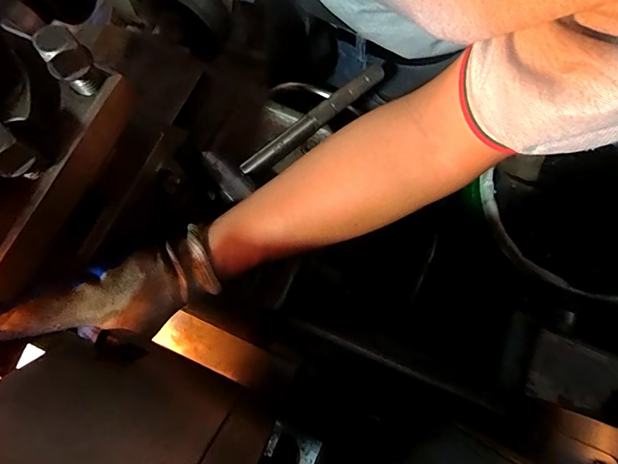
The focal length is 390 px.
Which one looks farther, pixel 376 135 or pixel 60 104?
pixel 376 135

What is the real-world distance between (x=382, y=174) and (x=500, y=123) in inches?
3.31

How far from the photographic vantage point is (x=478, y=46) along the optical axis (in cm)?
22.9

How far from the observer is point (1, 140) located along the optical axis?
167 mm

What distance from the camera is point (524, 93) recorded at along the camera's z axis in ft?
0.673

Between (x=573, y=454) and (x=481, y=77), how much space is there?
0.734 ft

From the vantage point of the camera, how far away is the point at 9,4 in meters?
0.256

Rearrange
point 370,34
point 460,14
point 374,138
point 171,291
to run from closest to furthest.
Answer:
point 460,14
point 171,291
point 374,138
point 370,34

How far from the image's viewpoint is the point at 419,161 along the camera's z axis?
28.4 cm

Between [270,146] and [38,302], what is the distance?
24.6 centimetres

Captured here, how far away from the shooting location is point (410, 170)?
0.932 ft

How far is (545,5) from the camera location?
0.589ft

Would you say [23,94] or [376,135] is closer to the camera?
[23,94]

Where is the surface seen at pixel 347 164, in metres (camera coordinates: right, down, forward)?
(0.028, -0.051, 0.287)

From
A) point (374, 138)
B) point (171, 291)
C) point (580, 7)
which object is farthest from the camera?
point (374, 138)

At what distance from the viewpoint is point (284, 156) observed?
41.0 cm

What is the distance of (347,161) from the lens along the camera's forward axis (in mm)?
288

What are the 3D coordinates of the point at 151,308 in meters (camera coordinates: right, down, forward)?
(-0.102, 0.050, 0.251)

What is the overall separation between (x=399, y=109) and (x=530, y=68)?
0.102 m

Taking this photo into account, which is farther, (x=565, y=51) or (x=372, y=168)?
(x=372, y=168)

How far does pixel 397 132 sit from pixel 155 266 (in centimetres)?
19.6

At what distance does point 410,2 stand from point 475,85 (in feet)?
0.205

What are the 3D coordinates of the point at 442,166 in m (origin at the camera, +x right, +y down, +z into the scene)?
(0.098, -0.048, 0.282)
